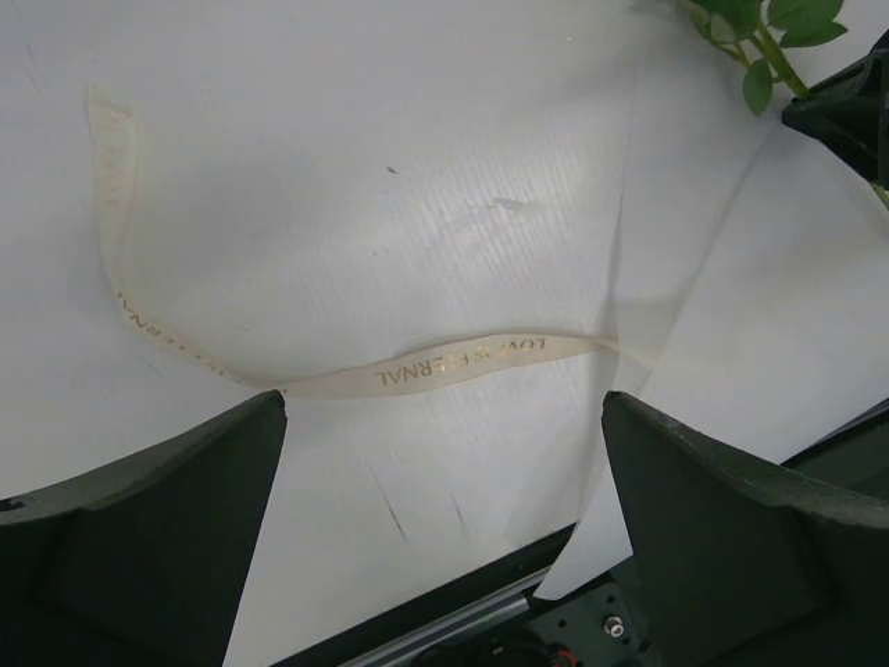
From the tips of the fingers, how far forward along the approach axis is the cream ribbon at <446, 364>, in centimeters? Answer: 12.8
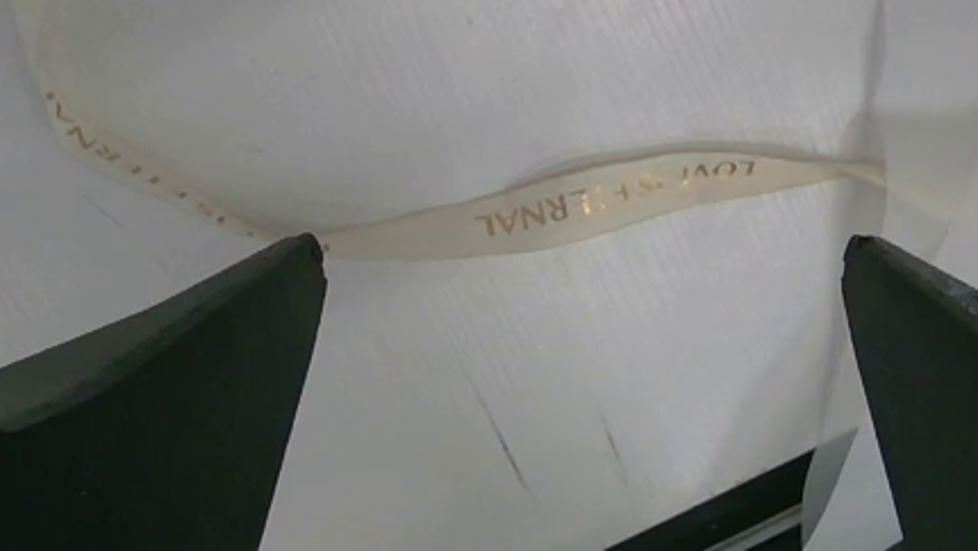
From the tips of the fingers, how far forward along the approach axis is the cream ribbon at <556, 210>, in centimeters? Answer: 12.0
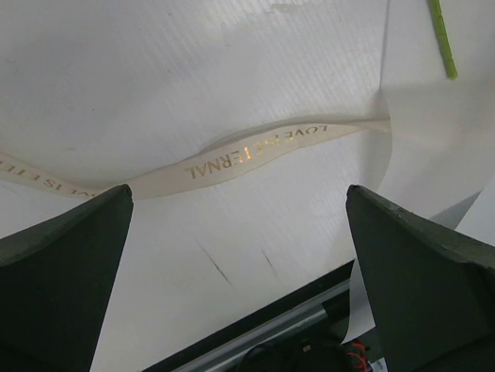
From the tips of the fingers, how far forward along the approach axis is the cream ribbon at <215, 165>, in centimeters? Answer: 8.8
